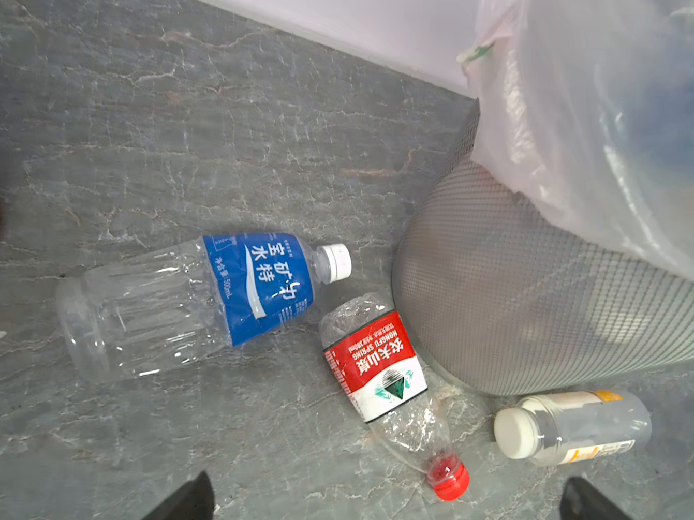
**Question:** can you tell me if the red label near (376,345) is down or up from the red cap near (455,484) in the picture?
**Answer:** up

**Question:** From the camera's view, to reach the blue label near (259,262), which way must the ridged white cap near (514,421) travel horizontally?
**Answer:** left

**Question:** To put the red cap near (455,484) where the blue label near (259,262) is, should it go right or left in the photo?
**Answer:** left

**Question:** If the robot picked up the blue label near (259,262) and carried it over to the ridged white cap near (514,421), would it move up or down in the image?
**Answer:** down

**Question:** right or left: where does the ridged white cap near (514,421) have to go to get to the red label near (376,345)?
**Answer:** left

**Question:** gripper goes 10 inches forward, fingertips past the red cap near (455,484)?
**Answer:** yes

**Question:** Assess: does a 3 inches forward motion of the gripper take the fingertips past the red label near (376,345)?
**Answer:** no

